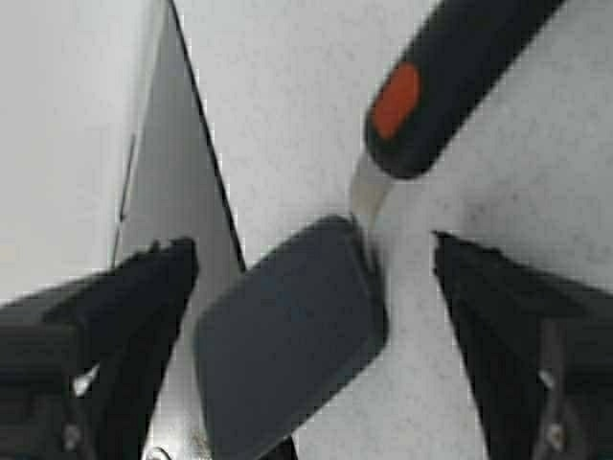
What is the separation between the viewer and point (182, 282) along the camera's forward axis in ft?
0.380

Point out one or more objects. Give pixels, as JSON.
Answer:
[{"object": "dark spatula blade", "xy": [286, 335]}]

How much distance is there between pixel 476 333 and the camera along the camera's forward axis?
0.112 metres

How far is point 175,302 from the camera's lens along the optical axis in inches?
4.47

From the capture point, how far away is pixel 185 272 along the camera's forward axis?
117 mm
